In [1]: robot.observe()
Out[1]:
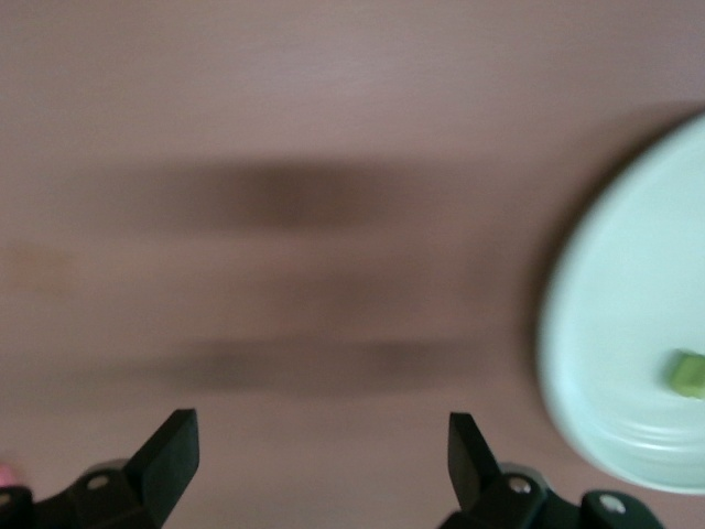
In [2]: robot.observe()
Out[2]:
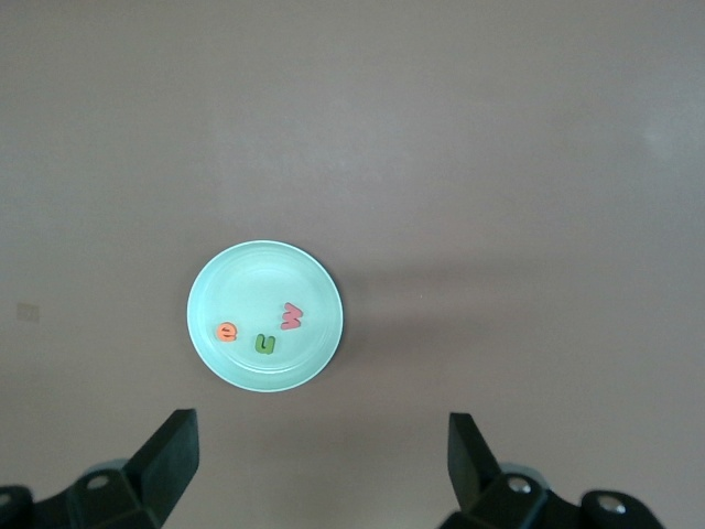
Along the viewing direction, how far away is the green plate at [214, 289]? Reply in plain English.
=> I'd estimate 55.7cm.
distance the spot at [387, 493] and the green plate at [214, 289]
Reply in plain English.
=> My estimate is 37.3cm.
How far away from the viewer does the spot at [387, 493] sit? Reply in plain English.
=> Looks like 59.8cm.
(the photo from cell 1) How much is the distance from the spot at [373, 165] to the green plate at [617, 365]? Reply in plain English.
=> Best guess: 16.1cm.
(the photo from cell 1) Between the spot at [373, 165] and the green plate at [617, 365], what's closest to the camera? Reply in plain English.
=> The spot at [373, 165] is nearer the lens.
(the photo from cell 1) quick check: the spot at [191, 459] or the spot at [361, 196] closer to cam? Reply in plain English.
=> It looks like the spot at [191, 459] is nearer.
